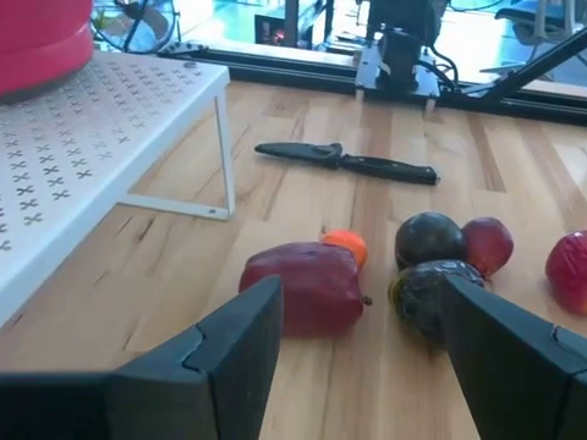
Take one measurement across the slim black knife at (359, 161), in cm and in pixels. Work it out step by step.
Physical size ≈ 18.7 cm
Endpoints: (276, 143), (438, 179)
Size in pixels = √((438 − 276)² + (179 − 143)²) = 166 px
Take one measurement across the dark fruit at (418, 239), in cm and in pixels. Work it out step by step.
Physical size ≈ 5.1 cm
Endpoints: (395, 243), (462, 233)
Size in pixels = √((462 − 395)² + (243 − 233)²) = 68 px
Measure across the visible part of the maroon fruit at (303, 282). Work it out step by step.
Physical size ≈ 6.3 cm
Endpoints: (302, 242), (306, 336)
Size in pixels = √((306 − 302)² + (336 − 242)²) = 94 px
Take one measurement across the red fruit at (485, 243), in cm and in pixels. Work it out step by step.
Physical size ≈ 4.3 cm
Endpoints: (466, 224), (505, 263)
Size in pixels = √((505 − 466)² + (263 − 224)²) = 55 px
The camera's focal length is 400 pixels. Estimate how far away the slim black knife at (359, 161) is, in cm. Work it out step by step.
Depth = focal length × physical size ÷ size in pixels = 400 × 18.7 ÷ 166 = 45.1 cm
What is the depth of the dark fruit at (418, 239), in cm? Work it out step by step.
Depth = focal length × physical size ÷ size in pixels = 400 × 5.1 ÷ 68 = 30.0 cm
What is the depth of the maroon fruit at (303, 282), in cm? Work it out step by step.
Depth = focal length × physical size ÷ size in pixels = 400 × 6.3 ÷ 94 = 26.8 cm
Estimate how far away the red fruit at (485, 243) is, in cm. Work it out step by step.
Depth = focal length × physical size ÷ size in pixels = 400 × 4.3 ÷ 55 = 31.3 cm
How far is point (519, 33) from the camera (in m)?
2.725
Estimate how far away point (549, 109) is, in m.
0.589
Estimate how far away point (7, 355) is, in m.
0.250
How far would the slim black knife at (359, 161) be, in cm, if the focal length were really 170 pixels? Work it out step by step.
Depth = focal length × physical size ÷ size in pixels = 170 × 18.7 ÷ 166 = 19.2 cm
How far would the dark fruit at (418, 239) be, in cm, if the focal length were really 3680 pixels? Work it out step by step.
Depth = focal length × physical size ÷ size in pixels = 3680 × 5.1 ÷ 68 = 276.0 cm
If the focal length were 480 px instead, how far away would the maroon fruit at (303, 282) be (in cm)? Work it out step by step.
Depth = focal length × physical size ÷ size in pixels = 480 × 6.3 ÷ 94 = 32.2 cm
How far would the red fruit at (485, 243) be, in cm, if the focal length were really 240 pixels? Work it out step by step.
Depth = focal length × physical size ÷ size in pixels = 240 × 4.3 ÷ 55 = 18.8 cm
